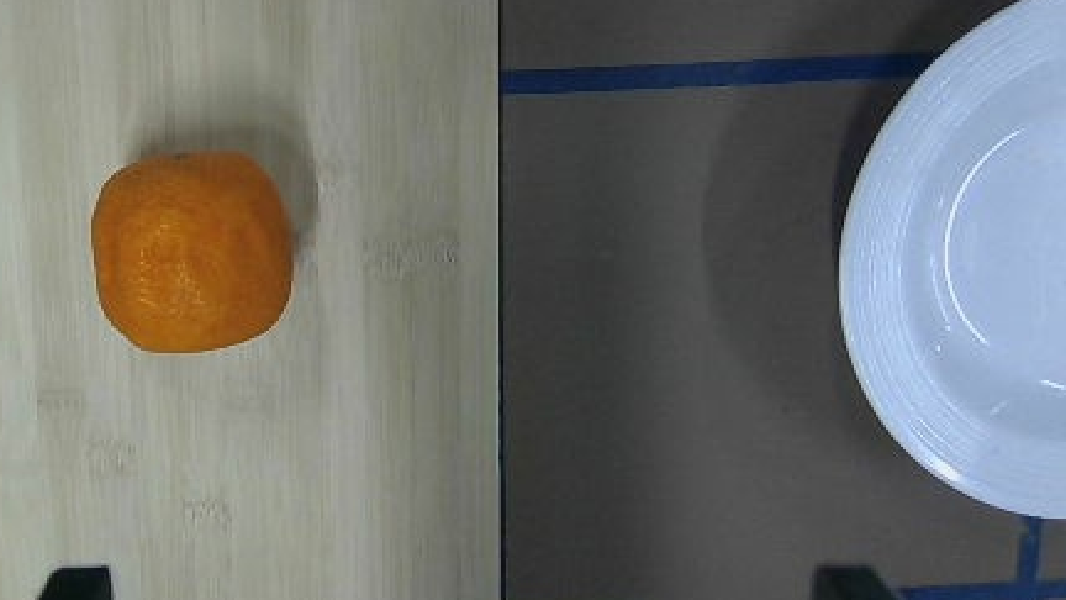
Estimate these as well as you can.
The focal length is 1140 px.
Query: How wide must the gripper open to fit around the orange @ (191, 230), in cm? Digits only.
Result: 6.9
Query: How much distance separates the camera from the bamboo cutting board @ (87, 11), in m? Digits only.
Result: 0.437
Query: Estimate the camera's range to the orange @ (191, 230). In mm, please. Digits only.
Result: 386
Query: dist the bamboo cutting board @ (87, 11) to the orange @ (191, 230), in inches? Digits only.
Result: 4.2
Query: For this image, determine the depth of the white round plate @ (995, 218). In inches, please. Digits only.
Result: 18.7
